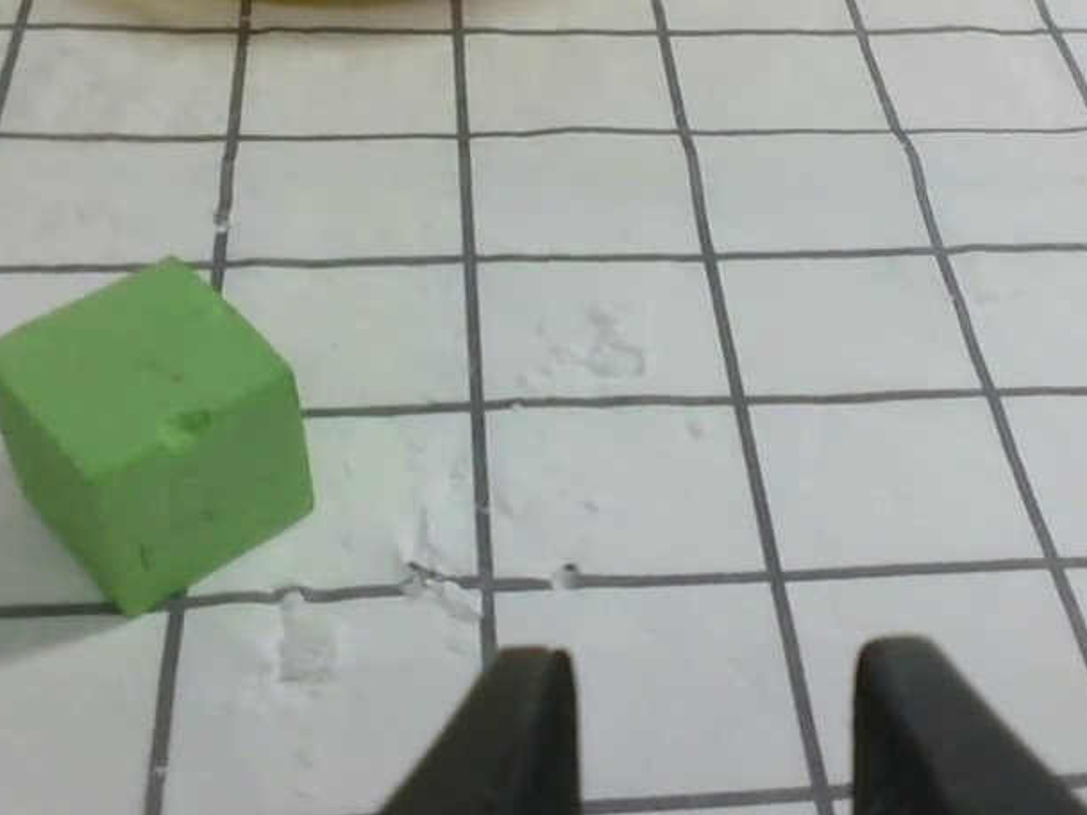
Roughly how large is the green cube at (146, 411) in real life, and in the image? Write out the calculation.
True size ≈ 4.6 cm
Edge pixels: (84, 295), (227, 563)
Size in pixels = √((227 − 84)² + (563 − 295)²) = 304 px
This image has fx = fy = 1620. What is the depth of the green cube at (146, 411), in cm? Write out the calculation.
Depth = focal length × true size ÷ size in pixels = 1620 × 4.6 ÷ 304 = 24.5 cm
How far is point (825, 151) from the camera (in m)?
0.34
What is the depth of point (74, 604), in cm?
24.8
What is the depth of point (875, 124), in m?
0.35
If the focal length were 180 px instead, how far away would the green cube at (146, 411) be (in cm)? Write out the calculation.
Depth = focal length × true size ÷ size in pixels = 180 × 4.6 ÷ 304 = 2.7 cm
